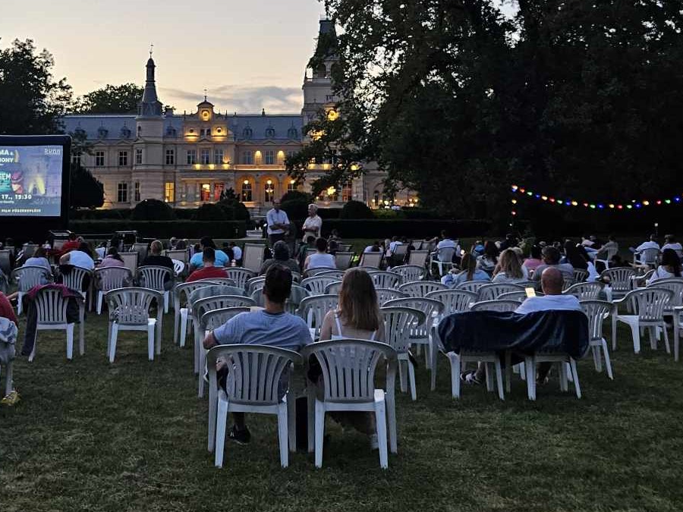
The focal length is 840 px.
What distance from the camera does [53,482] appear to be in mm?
4118

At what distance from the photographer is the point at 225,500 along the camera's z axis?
3.95 metres

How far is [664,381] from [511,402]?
1700 millimetres

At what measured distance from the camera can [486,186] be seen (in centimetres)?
2226

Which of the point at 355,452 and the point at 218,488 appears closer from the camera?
the point at 218,488

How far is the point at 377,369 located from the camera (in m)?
5.55

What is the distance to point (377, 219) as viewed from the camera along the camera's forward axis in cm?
3790

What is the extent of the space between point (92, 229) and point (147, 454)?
30.9m

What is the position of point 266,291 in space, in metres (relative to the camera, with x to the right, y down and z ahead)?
(-0.43, 0.20, 4.73)

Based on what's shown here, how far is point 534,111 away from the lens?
23.1 meters

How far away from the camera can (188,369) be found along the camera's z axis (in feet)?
24.0

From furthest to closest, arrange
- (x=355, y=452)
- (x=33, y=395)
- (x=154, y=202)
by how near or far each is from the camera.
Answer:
1. (x=154, y=202)
2. (x=33, y=395)
3. (x=355, y=452)

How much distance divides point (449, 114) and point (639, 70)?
4594 millimetres

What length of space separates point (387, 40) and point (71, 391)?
20444 mm

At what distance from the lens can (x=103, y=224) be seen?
35.0 m

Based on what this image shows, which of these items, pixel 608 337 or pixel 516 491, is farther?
pixel 608 337

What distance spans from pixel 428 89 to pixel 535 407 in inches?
713

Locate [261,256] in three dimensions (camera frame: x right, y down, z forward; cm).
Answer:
(-148, 0, 1539)

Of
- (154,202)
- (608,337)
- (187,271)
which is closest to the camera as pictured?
(608,337)

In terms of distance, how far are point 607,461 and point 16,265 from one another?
11608 millimetres

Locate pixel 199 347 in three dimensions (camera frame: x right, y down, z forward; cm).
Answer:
(-112, 71, 659)

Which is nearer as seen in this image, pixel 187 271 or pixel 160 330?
pixel 160 330

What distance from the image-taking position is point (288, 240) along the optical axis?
17353mm
